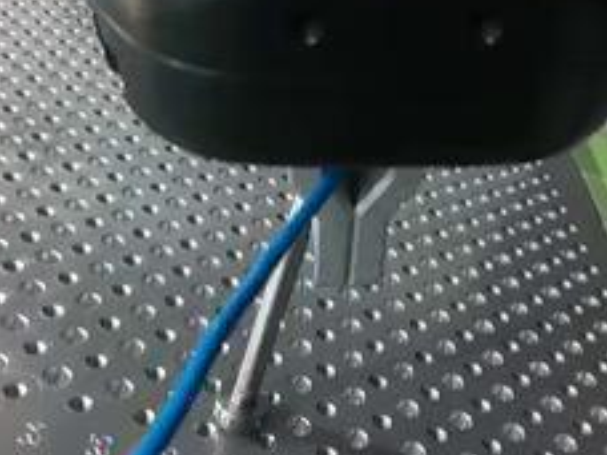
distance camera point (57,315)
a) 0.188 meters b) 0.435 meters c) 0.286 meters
c
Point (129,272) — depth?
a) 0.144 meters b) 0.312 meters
b
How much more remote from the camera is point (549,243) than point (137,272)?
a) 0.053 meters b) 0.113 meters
b
